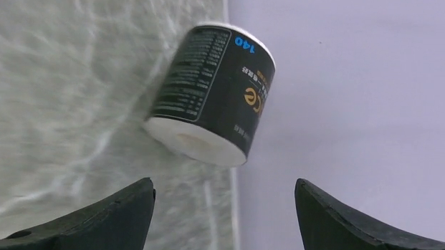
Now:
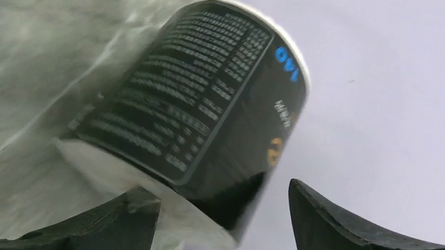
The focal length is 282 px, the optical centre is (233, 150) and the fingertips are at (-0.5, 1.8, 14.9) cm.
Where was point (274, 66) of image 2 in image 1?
[236, 49]
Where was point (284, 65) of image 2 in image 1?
[242, 46]
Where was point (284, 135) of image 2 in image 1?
[256, 85]
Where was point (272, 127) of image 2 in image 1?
[245, 82]
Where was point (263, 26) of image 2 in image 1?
[223, 30]
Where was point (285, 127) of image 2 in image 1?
[255, 81]
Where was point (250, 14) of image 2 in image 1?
[215, 26]
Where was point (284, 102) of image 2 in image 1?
[247, 66]
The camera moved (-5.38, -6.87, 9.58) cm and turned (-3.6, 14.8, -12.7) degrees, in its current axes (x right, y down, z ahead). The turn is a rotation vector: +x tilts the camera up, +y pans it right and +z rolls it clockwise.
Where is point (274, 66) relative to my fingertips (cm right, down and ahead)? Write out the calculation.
In image 1: (236, 49)
Lens distortion: small
Corrected for the turn = (236, 49) rotated by (3.6, -14.8, 12.7) degrees = (187, 21)
Disparity in x = 187 - 274 = -87 px
Pixels from centre = 187 - 233 = -46 px
Depth = (focal length · move right - pixels from centre · move ahead) / disparity = (282 · (-5.38) - (-46) · 9.58) / (-87) = (-1517.16 - (-440.68)) / (-87) = -1076.48 / (-87) = 12.4 cm
Right of the camera = (x - centre x) · depth / focal length = (274 - 233) · 12.4 / 282 = 1.8 cm
Down from the camera = (y - centre y) · depth / focal length = (66 - 150) · 12.4 / 282 = -3.7 cm
From the fingertips = (right, down, depth) - fingertips = (1.8, -3.7, 12.4) - (-0.5, 1.8, 14.9) = (2.3, -5.5, -2.5) cm
If I closed now, would that point be between the fingertips? no
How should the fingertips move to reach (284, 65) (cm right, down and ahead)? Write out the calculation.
In image 1: (242, 46)
Lens distortion: small
Corrected for the turn = (242, 46) rotated by (3.6, -14.8, 12.7) degrees = (194, 20)
Disparity in x = 194 - 284 = -90 px
Pixels from centre = 194 - 233 = -39 px
Depth = (focal length · move right - pixels from centre · move ahead) / disparity = (282 · (-5.38) - (-39) · 9.58) / (-90) = (-1517.16 - (-373.62)) / (-90) = -1143.54 / (-90) = 12.7 cm
Right of the camera = (x - centre x) · depth / focal length = (284 - 233) · 12.7 / 282 = 2.3 cm
Down from the camera = (y - centre y) · depth / focal length = (65 - 150) · 12.7 / 282 = -3.8 cm
From the fingertips = (right, down, depth) - fingertips = (2.3, -3.8, 12.7) - (-0.5, 1.8, 14.9) = (2.8, -5.6, -2.2) cm
If I closed now, would that point be between the fingertips? no
